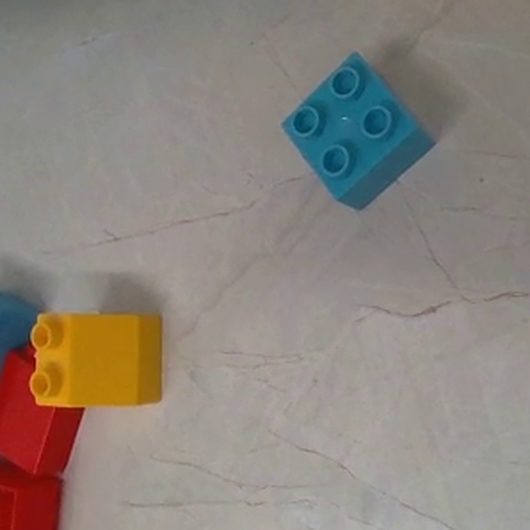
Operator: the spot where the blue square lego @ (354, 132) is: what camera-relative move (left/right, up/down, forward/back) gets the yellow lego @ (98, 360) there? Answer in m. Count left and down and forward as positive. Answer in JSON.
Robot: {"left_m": -0.086, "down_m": -0.068, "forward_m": -0.035}
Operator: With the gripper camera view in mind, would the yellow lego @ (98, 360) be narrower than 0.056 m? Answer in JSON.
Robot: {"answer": true}
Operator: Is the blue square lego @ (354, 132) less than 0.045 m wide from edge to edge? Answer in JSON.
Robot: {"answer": true}
